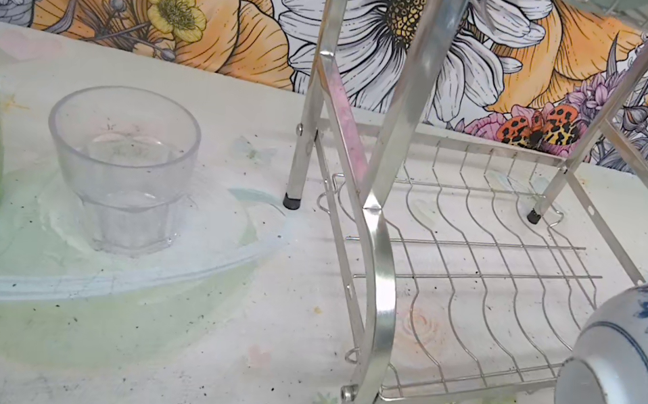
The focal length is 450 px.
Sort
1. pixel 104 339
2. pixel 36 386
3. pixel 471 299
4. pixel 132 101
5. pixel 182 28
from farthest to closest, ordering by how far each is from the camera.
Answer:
pixel 182 28 > pixel 471 299 > pixel 132 101 > pixel 104 339 > pixel 36 386

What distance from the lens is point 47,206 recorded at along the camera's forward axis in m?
0.397

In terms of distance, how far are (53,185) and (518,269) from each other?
1.406 feet

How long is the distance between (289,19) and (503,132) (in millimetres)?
356

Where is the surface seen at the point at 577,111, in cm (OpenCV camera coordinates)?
(41.1, -14.1, 67.8)

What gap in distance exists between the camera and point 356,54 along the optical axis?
61.1cm

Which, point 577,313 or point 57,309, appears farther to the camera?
point 577,313

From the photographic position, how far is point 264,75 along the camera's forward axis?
62.6 cm

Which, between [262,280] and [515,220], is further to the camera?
[515,220]

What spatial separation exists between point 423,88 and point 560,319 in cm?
34.7

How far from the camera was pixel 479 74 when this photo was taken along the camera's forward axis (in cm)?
63.1

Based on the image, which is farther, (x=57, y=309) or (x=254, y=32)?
(x=254, y=32)

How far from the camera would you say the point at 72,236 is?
0.383 meters

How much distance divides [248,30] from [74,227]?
303 millimetres

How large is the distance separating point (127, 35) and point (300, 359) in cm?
42.0

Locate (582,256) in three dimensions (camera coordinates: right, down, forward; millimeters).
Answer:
(328, 64, 522)

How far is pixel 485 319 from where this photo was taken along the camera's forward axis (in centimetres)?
41.0

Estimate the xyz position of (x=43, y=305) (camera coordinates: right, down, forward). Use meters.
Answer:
(-0.172, 0.064, 0.341)

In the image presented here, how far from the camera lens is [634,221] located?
0.620m

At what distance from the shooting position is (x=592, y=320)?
0.629 feet

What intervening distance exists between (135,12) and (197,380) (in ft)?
1.343

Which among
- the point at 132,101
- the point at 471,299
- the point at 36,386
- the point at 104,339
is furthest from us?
the point at 471,299

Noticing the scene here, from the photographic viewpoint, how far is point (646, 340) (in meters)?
0.158
